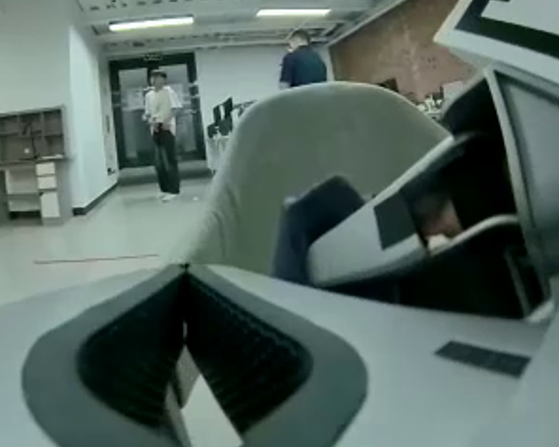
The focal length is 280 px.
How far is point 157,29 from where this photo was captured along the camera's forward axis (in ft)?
10.660

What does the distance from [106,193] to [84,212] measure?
1051mm

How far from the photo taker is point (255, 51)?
4298mm

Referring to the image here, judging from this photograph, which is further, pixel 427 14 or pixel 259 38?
pixel 259 38

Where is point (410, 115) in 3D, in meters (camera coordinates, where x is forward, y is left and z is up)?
(0.392, -0.192, 0.137)

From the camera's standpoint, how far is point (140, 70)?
3.688 meters

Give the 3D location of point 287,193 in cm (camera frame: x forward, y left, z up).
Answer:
(36.3, -1.1, 3.6)

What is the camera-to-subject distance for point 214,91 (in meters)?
4.168

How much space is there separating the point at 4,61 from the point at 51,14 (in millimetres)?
825

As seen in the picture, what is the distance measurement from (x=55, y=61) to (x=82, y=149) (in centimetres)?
110.8

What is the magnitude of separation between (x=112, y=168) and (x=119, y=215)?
5.479ft

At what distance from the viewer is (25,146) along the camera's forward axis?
212.4cm

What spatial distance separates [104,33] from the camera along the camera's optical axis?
2981 mm

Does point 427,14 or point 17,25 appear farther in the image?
point 427,14

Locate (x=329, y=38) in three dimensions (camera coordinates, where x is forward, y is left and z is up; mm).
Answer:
(4652, -1138, 3256)

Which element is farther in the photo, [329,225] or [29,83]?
[29,83]

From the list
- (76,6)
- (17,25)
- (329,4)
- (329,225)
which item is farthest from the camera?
(329,4)

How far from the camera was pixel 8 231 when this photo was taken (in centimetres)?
199.4

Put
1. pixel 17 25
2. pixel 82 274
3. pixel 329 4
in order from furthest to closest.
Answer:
pixel 329 4 > pixel 17 25 > pixel 82 274

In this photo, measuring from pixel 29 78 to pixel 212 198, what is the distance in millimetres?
3404

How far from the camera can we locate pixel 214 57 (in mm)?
4022

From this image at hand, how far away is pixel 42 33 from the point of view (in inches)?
73.73

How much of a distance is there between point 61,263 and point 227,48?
416.2cm
